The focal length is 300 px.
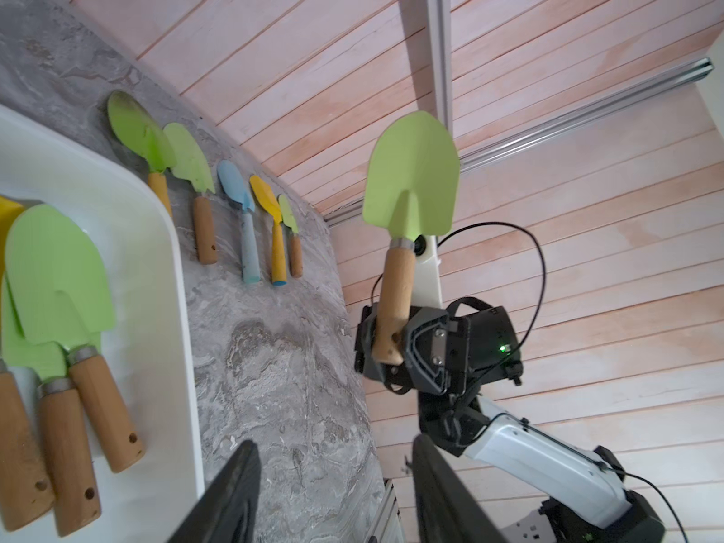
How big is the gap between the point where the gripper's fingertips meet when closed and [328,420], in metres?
0.53

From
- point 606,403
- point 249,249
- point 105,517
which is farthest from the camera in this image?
point 606,403

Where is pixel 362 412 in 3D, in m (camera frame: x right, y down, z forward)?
(-0.003, 0.324, 0.738)

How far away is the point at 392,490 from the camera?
30.81 inches

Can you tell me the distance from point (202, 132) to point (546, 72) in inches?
25.92

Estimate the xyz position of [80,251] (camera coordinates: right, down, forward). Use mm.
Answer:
(-220, -15, 219)

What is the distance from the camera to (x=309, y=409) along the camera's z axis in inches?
20.29

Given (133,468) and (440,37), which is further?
(440,37)

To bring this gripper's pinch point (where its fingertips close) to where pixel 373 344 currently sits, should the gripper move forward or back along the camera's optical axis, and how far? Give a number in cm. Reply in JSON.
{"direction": "forward", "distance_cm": 13.5}

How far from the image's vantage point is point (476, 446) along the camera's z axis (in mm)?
350

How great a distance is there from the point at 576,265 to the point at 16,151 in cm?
92.8

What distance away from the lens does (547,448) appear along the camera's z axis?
1.185 ft

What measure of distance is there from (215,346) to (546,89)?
0.80m

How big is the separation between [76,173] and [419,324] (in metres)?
0.27

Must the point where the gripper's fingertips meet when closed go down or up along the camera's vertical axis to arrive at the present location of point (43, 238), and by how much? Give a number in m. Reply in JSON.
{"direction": "up", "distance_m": 0.074}

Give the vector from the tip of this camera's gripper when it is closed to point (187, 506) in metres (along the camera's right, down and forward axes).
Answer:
(-0.116, 0.104, 0.109)

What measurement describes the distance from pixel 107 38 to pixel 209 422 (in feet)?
1.43

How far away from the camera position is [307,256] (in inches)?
27.13

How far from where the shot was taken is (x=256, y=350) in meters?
0.42

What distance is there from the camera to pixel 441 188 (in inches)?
9.49

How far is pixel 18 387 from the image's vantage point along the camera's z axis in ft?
0.53

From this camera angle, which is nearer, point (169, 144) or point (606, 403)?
point (169, 144)

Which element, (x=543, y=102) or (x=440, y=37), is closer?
(x=440, y=37)

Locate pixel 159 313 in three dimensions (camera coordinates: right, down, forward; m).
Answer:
(-0.166, 0.032, 0.233)

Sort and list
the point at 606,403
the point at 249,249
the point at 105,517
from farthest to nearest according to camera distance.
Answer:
1. the point at 606,403
2. the point at 249,249
3. the point at 105,517

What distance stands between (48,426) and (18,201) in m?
0.14

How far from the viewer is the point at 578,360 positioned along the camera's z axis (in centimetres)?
73.9
